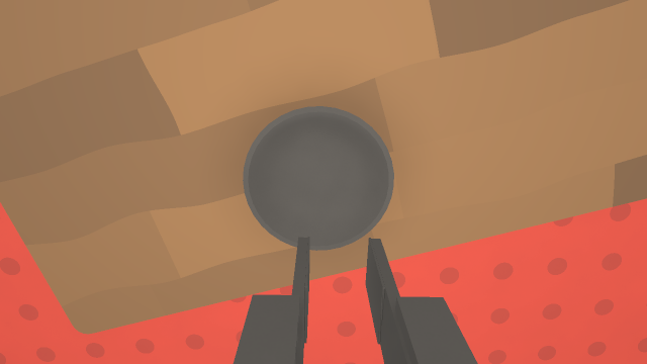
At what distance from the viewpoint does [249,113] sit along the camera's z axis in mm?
217

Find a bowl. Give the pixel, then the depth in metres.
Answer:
(318,177), 0.225 metres

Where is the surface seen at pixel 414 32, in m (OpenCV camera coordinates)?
(0.052, -0.085, 0.204)

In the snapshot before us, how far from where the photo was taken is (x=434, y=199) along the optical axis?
0.235 m

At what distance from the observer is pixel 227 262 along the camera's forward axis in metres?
0.248

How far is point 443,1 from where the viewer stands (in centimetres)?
19.9

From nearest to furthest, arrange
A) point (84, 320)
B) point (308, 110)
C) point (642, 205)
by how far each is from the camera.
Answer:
point (308, 110) → point (642, 205) → point (84, 320)

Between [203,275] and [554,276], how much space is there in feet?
0.812

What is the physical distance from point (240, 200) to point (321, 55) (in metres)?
0.104

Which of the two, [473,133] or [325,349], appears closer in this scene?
[473,133]

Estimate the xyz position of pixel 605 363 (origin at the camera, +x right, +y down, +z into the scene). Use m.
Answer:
(0.219, 0.141, 0.279)

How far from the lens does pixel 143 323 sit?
10.36 inches

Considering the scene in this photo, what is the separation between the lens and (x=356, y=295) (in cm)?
25.8

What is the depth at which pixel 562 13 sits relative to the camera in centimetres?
20.2

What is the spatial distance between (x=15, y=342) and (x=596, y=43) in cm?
43.9

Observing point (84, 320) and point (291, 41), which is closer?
point (291, 41)

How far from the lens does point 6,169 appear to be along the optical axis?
22.6 cm

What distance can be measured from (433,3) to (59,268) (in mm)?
294
